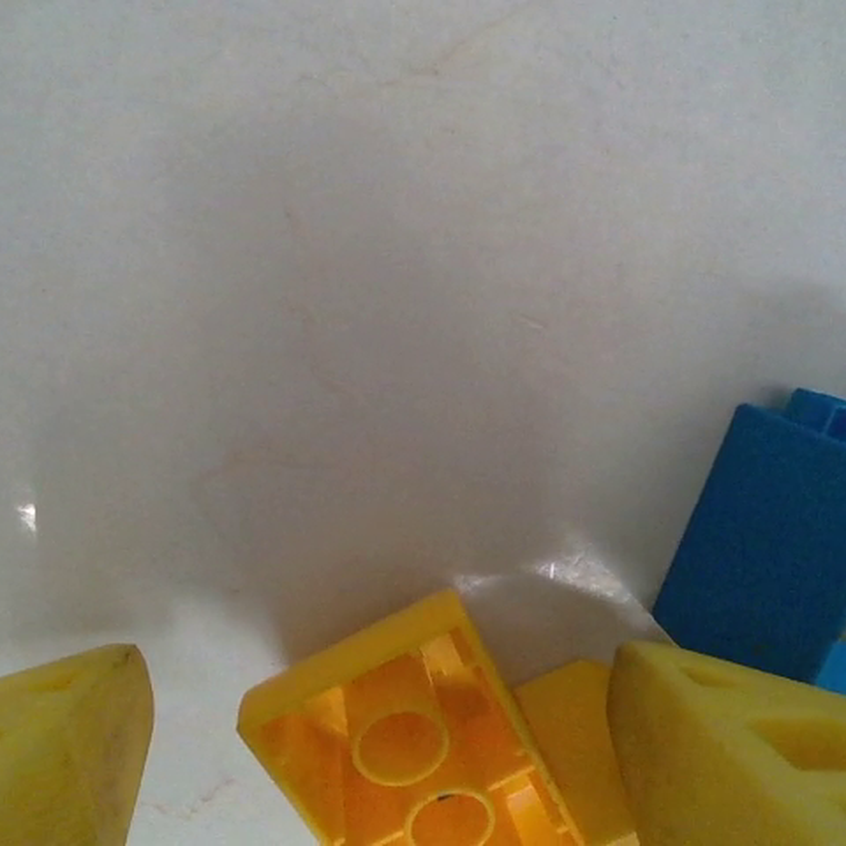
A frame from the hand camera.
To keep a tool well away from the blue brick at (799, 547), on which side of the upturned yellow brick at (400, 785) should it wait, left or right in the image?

left

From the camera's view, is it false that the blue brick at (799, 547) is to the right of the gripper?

no

